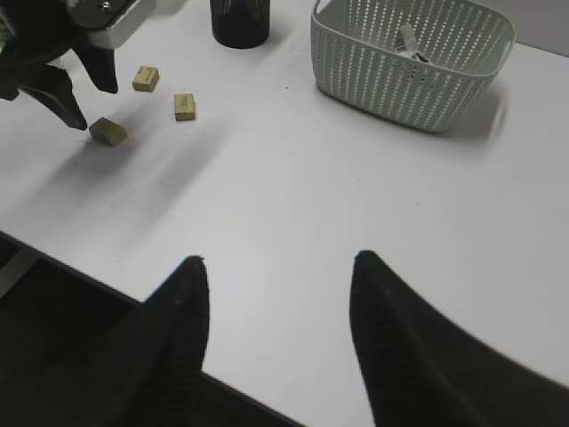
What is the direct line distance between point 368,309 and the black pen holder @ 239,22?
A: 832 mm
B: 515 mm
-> B: 515 mm
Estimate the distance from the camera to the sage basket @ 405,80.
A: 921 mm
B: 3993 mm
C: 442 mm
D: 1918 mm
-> C: 442 mm
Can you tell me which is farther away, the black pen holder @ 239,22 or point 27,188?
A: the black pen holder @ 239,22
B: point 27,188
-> A: the black pen holder @ 239,22
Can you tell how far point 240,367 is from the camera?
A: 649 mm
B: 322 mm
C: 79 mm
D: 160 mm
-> B: 322 mm
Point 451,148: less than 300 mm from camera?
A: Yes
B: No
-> B: No
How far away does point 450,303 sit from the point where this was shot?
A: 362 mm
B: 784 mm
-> A: 362 mm
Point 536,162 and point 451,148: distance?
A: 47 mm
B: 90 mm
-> B: 90 mm
